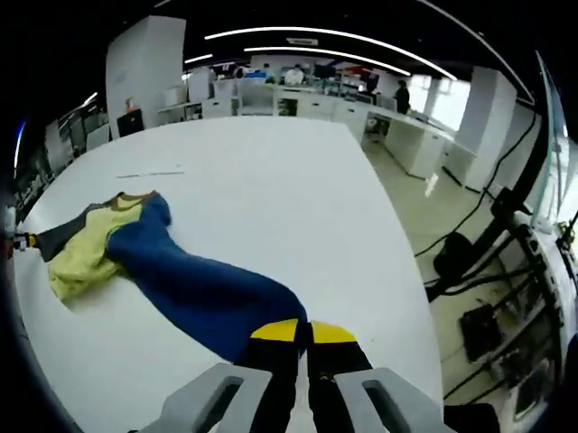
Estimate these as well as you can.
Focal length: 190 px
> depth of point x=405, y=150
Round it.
Roughly 235 cm from the viewpoint.
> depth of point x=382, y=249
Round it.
Roughly 26 cm from the viewpoint.
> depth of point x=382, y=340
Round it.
Roughly 17 cm from the viewpoint.
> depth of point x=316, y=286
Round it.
Roughly 22 cm from the viewpoint.
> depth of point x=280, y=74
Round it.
Roughly 403 cm from the viewpoint.
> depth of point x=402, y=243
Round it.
Roughly 27 cm from the viewpoint.
